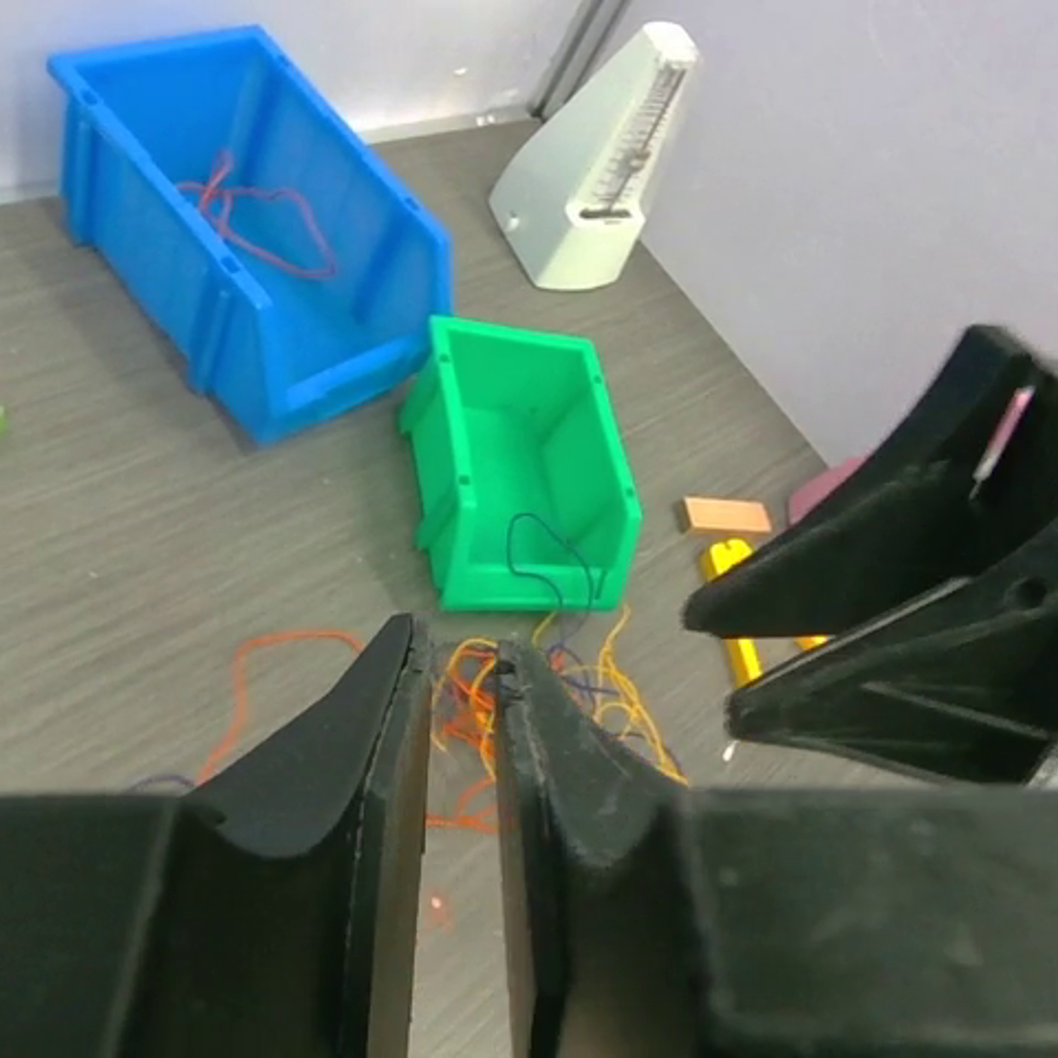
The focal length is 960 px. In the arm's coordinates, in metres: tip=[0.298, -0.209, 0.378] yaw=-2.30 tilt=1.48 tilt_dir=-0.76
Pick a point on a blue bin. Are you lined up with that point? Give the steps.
Blue bin: pixel (252, 340)
Spot straight below the gripper: (166, 994)
Gap right in the picture ≈ -0.021 m (measured parallel to the ground, though from here the point appears right of the landing spot)
Gap up in the picture ≈ 0.321 m
Picture right, in the arm's axes = (cos(yaw), sin(yaw)) = (cos(-2.30), sin(-2.30)) = (-0.666, -0.746)
Picture up, in the arm's axes = (-sin(yaw), cos(yaw)) = (0.746, -0.666)
Move = gap right × picture right + gap up × picture up = -0.021 × (-0.666, -0.746) + 0.321 × (0.746, -0.666) = (0.253, -0.198) m
Goal = tip + move = (0.298, -0.209) + (0.253, -0.198) = (0.551, -0.407) m
Length of the move = √(0.253² + (-0.198)²) = 0.321 m
Lined up (within 0.02 m)? 0.321 ≥ 0.02, so no
